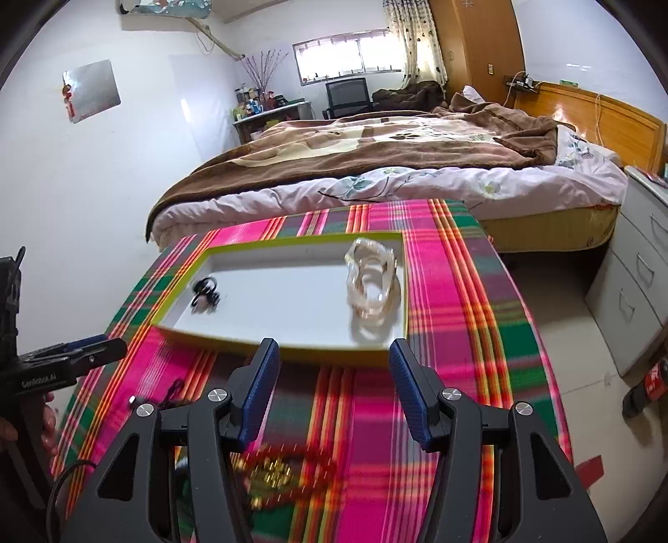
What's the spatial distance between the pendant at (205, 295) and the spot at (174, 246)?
270 mm.
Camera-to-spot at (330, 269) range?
300 mm.
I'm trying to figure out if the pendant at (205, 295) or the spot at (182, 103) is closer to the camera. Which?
The pendant at (205, 295).
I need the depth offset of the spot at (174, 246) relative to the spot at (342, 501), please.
350 mm.
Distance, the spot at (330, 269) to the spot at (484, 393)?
210 mm.
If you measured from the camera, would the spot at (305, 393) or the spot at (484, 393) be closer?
The spot at (484, 393).
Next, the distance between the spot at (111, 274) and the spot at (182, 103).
1436 mm.
